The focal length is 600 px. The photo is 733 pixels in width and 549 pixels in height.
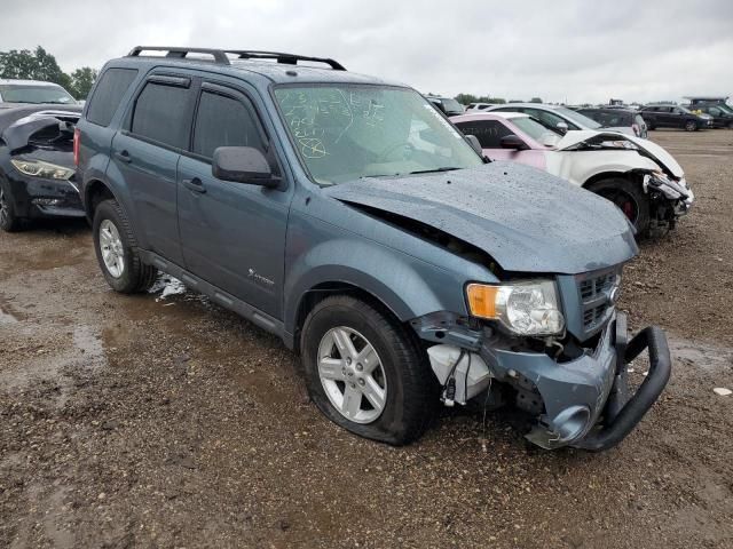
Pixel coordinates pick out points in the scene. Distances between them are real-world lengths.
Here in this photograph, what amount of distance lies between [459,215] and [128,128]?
305 cm

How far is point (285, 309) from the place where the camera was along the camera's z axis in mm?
3391

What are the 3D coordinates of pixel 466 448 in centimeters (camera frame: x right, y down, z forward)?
(52, 90, 310)

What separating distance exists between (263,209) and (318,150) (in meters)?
0.46

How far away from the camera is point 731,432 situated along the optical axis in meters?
3.30

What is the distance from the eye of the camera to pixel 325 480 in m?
2.84

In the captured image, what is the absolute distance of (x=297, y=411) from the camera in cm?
345

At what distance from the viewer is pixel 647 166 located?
23.2 ft

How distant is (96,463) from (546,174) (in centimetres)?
309

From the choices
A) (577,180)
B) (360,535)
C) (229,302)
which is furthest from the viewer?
(577,180)

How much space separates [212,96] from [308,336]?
1.77 meters

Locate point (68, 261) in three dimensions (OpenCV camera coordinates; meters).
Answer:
(-3.23, -0.14, 6.50)

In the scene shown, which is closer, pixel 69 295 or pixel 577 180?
pixel 69 295

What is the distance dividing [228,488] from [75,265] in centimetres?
445

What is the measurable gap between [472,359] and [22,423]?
8.12 feet

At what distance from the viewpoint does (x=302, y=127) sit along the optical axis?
137 inches

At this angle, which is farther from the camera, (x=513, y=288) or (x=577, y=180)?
(x=577, y=180)

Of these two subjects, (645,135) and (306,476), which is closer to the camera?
(306,476)

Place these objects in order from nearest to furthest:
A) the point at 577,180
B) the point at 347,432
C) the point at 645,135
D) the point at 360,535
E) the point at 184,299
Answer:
1. the point at 360,535
2. the point at 347,432
3. the point at 184,299
4. the point at 577,180
5. the point at 645,135

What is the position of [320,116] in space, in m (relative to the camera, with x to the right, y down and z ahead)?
(-0.28, -0.95, 3.58)

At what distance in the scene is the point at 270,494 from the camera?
8.98 ft

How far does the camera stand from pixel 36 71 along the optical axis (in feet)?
248

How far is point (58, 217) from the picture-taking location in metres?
7.33
